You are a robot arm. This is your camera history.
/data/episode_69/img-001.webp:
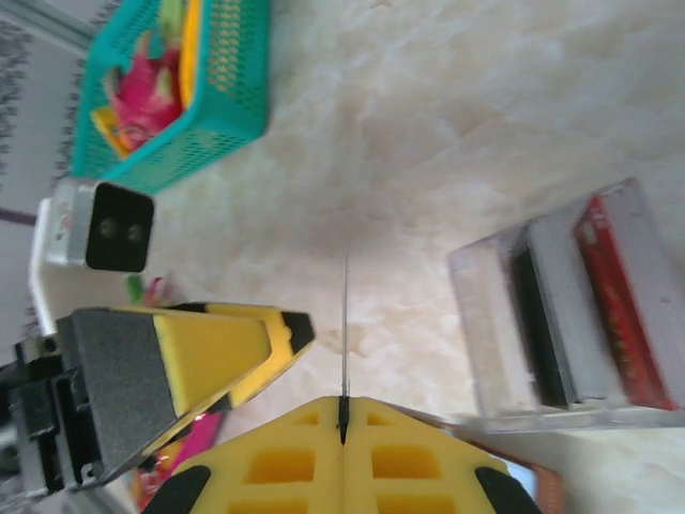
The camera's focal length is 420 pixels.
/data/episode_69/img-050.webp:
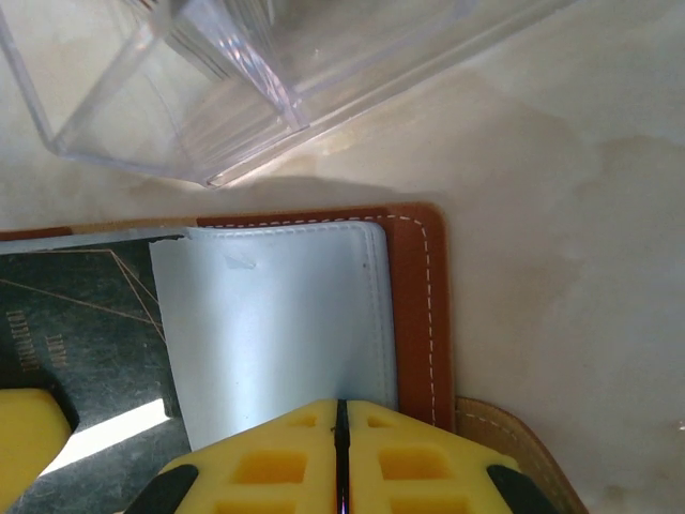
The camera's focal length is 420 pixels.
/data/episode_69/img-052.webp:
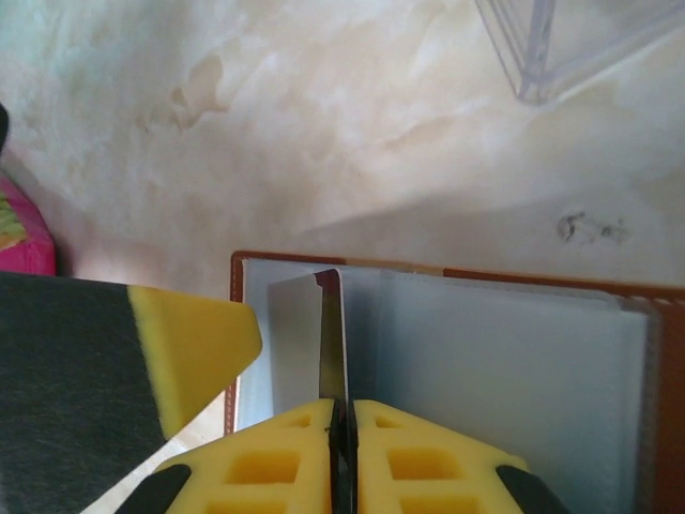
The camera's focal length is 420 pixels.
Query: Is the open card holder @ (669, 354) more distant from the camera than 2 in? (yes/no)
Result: yes
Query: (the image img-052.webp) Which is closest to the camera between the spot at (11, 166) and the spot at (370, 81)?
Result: the spot at (370, 81)
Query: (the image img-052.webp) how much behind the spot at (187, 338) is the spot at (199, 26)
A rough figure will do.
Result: ~3 in
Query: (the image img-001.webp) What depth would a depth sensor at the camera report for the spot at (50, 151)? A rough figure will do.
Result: ~27 in
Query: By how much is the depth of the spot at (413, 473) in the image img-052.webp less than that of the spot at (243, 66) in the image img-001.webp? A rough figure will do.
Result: 15 in
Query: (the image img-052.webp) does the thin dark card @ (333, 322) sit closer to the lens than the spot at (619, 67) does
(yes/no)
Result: no
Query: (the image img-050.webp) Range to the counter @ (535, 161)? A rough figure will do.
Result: ~3 in
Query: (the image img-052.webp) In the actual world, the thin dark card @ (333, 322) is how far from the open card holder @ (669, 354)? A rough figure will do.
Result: ~3 in
